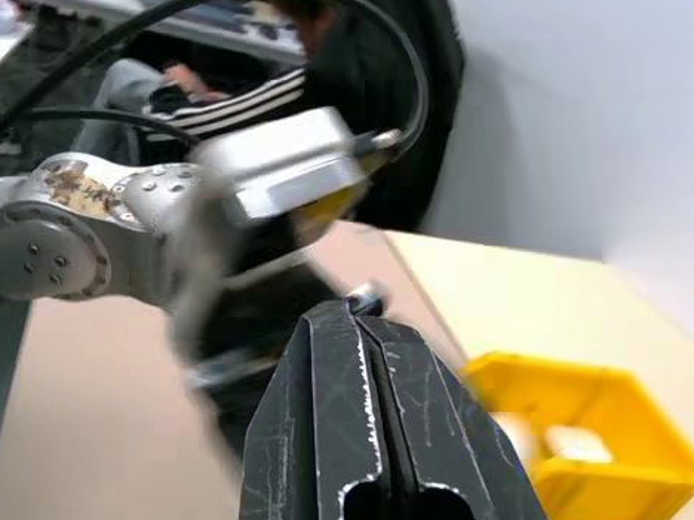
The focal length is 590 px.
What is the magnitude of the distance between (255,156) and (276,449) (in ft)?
0.345

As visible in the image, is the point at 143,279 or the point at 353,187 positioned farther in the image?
the point at 143,279

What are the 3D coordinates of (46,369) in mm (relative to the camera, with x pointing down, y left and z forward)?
(78, 213, 396)

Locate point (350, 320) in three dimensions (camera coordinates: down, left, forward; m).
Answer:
(0.008, 0.000, 0.080)

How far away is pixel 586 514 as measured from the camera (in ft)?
1.291

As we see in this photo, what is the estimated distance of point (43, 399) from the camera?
375 millimetres

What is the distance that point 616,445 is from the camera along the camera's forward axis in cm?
48.4

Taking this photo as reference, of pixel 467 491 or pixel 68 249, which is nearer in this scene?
pixel 467 491

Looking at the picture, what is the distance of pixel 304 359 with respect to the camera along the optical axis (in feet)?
0.244

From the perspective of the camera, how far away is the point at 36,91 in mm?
233

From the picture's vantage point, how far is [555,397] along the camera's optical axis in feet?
1.546

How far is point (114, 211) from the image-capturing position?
23.7 cm

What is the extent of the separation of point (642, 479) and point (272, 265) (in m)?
0.312

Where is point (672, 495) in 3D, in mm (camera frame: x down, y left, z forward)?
(158, -217, 392)

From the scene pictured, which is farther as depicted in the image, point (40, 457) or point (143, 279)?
point (40, 457)

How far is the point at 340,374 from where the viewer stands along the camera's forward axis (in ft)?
0.227

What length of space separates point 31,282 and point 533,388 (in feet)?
1.200

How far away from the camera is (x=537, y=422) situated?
1.577 ft

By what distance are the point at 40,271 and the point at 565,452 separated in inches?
15.76

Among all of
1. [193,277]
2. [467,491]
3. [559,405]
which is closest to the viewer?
[467,491]

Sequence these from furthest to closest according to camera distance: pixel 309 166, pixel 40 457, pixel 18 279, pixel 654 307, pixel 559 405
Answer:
pixel 654 307 > pixel 559 405 > pixel 40 457 > pixel 18 279 > pixel 309 166

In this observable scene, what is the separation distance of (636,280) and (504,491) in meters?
0.902

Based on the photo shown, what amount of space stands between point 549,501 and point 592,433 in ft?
0.450
